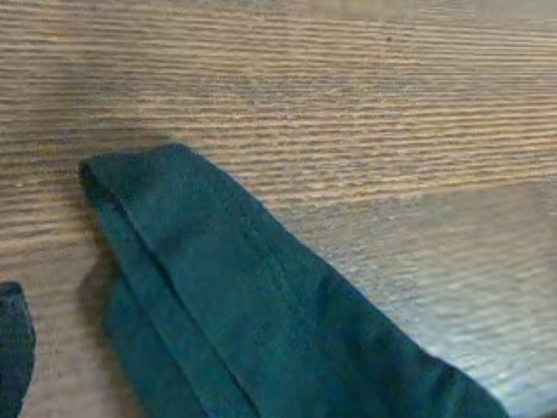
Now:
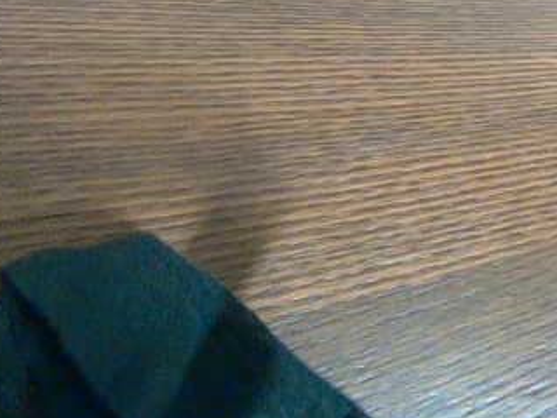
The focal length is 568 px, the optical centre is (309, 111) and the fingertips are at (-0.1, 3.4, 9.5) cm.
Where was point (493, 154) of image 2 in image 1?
[476, 108]
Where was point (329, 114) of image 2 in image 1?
[350, 65]
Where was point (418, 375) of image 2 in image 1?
[399, 261]
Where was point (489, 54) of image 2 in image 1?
[483, 30]
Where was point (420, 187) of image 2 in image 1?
[415, 127]
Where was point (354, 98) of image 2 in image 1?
[370, 55]
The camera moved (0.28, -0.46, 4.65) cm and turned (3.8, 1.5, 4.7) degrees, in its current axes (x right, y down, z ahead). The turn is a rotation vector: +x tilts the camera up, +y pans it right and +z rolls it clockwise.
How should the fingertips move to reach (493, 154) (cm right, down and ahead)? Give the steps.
Match in image 1: (476, 108)
Lens distortion: small
Corrected for the turn = (476, 108) rotated by (-3.8, -1.5, -4.7) degrees = (461, 133)
Disparity in x = 461 - 493 = -32 px
Pixels from centre = 461 - 309 = 152 px
Depth = (focal length * move right - pixels from centre * move ahead) / disparity = (568 * 0.28 - 152 * 4.65) / (-32) = (159.04 - 706.8) / (-32) = -547.76 / (-32) = 17.1 cm
Right of the camera = (x - centre x) * depth / focal length = (493 - 309) * 17.1 / 568 = 5.5 cm
Down from the camera = (y - centre y) * depth / focal length = (154 - 111) * 17.1 / 568 = 1.3 cm
Offset = (right, down, depth) - fingertips = (5.5, 1.3, 17.1) - (-0.1, 3.4, 9.5) = (5.6, -2.1, 7.6) cm
Is that point where the fingertips would close? no
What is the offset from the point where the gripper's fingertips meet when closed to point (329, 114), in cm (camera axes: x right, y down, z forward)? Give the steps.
Match in image 1: (350, 65)
Lens distortion: small
Corrected for the turn = (350, 65) rotated by (-3.8, -1.5, -4.7) degrees = (333, 100)
Disparity in y = 100 - 114 = -14 px
Pixels from centre = 100 - 111 = -11 px
Depth = (focal length * move down - pixels from centre * move ahead) / disparity = (568 * (-0.46) - (-11) * 4.65) / (-14) = (-261.28 - (-51.15)) / (-14) = -210.13 / (-14) = 15.0 cm
Right of the camera = (x - centre x) * depth / focal length = (329 - 309) * 15.0 / 568 = 0.5 cm
Down from the camera = (y - centre y) * depth / focal length = (114 - 111) * 15.0 / 568 = 0.1 cm
Offset = (right, down, depth) - fingertips = (0.5, 0.1, 15.0) - (-0.1, 3.4, 9.5) = (0.6, -3.3, 5.5) cm
Is that point where the fingertips would close? no
